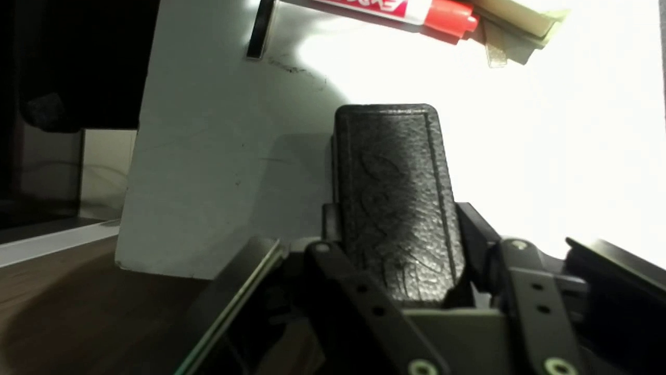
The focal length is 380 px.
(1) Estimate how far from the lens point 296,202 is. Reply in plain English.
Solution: Estimated at 8.7 inches.
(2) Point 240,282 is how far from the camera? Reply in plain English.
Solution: Roughly 4.1 inches from the viewpoint.
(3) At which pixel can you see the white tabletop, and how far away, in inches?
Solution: 197,203, 9.1 inches
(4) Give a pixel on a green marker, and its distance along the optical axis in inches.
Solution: I can't tell, because I don't see any green marker.
